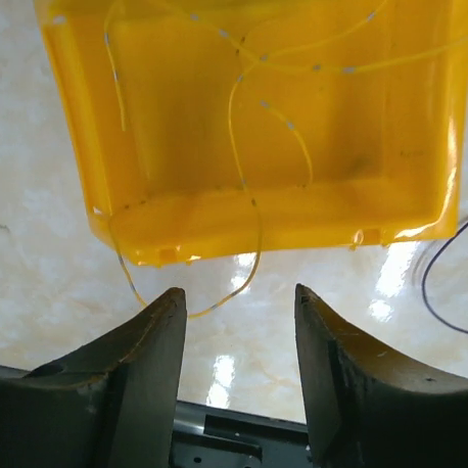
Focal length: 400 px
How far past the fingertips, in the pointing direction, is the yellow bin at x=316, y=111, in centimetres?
12.0 cm.

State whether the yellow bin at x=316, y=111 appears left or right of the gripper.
Right.

